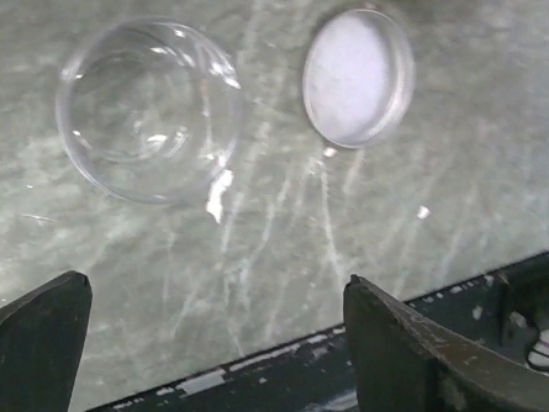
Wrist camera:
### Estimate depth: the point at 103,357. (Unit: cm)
31.3 centimeters

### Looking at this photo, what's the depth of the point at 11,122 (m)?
0.256 meters

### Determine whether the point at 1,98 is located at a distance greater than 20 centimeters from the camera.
yep

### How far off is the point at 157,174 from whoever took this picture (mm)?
302 millimeters

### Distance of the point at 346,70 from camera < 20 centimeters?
nope

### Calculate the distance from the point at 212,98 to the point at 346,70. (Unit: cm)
9.4 centimeters

